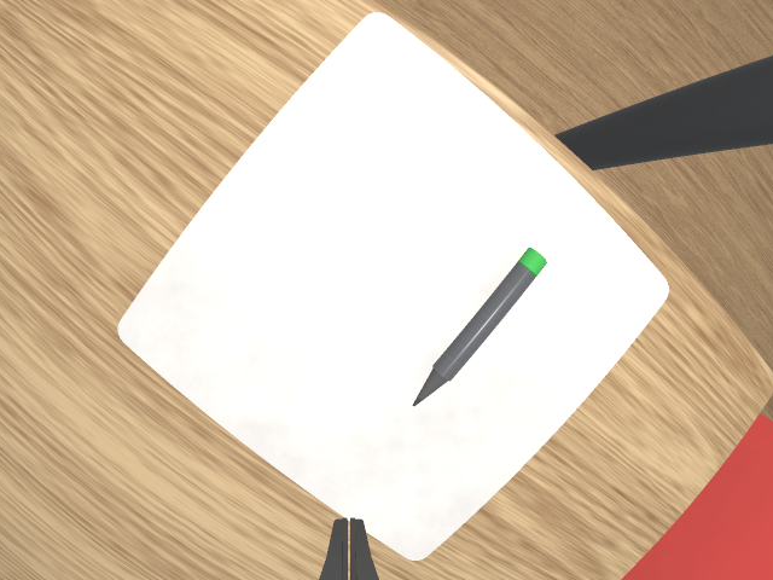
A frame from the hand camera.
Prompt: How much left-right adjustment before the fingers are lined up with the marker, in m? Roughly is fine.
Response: 0.09 metres right.

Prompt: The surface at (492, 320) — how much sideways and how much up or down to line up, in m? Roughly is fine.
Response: 0.10 metres right and 0.00 metres up.

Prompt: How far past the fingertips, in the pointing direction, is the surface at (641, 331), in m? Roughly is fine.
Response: 0.24 metres.

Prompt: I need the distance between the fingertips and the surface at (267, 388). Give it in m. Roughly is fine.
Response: 0.26 metres.

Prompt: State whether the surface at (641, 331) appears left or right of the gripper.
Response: Right.

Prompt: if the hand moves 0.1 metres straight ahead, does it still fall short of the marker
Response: Yes.

